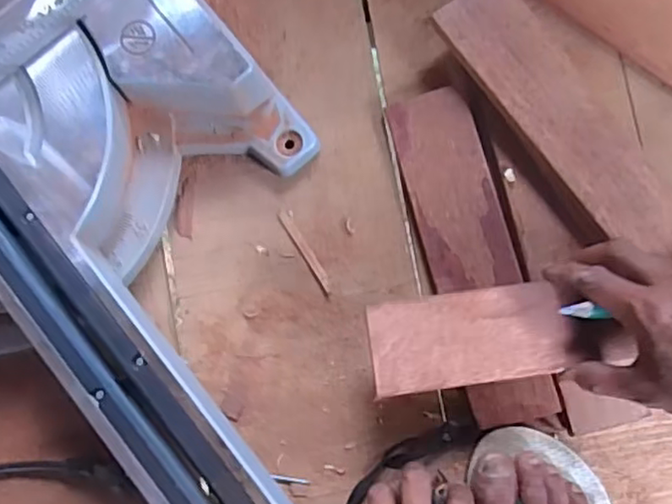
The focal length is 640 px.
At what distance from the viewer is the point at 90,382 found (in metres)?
0.443

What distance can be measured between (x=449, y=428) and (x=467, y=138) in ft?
0.747

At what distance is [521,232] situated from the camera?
500mm

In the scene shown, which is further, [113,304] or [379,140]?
[379,140]

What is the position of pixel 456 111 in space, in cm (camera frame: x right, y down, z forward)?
(9.5, -11.1, 50.7)

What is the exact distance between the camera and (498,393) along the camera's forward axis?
485mm

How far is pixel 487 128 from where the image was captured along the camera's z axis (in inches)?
20.11

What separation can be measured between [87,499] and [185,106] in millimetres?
311

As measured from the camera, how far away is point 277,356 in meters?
0.512

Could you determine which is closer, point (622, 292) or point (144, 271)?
point (622, 292)

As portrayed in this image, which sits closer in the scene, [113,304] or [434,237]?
[113,304]

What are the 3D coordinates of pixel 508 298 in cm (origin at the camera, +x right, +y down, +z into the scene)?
(12.2, 3.3, 45.5)

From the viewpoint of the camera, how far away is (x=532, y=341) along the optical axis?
45.3 cm

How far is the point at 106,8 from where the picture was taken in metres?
0.464

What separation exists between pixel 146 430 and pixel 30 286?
5.17 inches

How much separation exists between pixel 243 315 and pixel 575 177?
276 millimetres

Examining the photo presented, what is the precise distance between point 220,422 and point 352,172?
0.725 feet

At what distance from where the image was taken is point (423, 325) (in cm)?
44.7

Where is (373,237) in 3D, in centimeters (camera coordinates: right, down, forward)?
(3.0, -1.2, 52.1)

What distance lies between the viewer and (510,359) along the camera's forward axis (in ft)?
1.469

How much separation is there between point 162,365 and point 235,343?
0.282 ft
